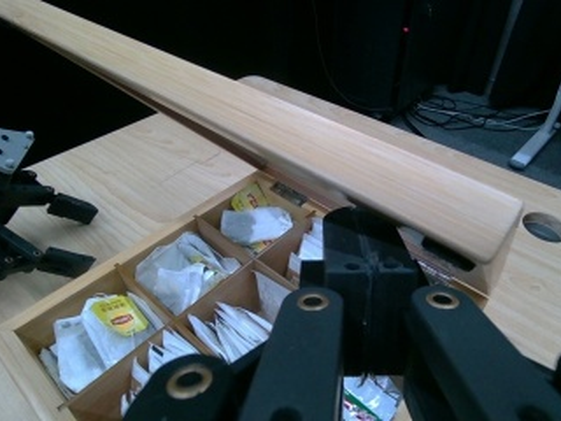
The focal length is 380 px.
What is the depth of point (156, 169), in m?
0.481
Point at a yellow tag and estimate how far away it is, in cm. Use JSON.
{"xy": [120, 314], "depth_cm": 25.5}
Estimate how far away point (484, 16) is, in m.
2.000
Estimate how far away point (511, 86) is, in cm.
208.0
